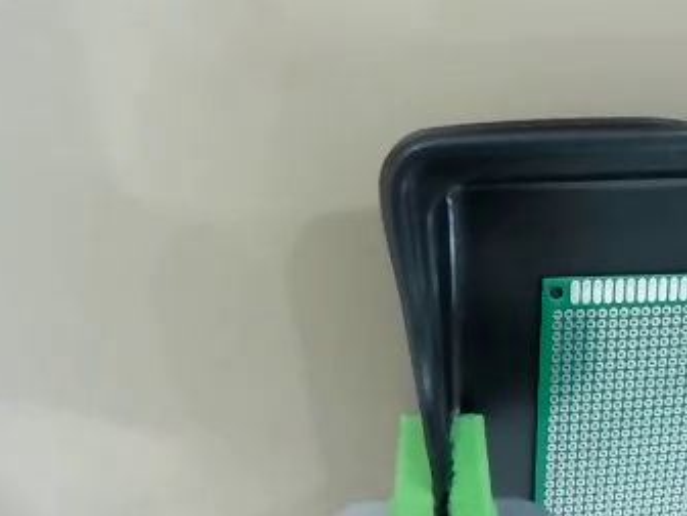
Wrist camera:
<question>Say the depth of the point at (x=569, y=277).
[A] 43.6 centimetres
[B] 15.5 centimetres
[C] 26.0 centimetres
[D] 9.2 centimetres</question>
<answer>B</answer>
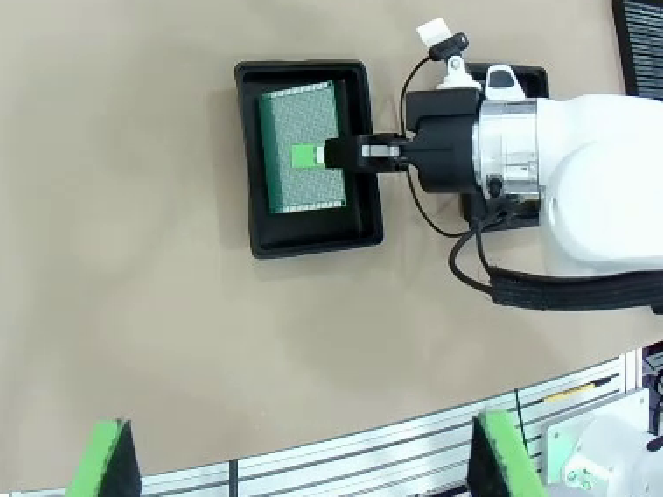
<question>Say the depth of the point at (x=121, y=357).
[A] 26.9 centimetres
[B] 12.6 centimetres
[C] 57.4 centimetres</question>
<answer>C</answer>
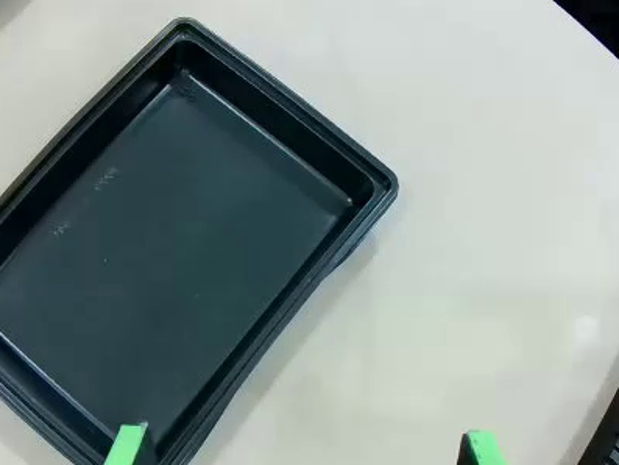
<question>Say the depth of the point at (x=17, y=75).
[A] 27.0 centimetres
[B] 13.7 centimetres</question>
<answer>A</answer>
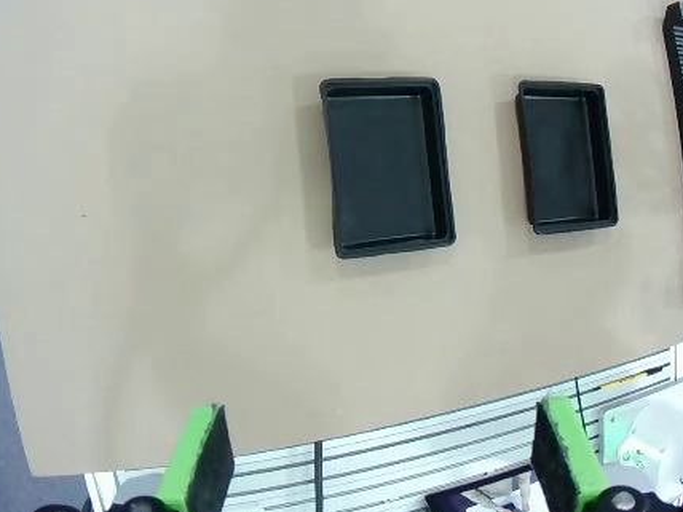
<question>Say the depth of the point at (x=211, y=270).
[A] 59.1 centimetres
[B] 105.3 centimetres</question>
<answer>A</answer>
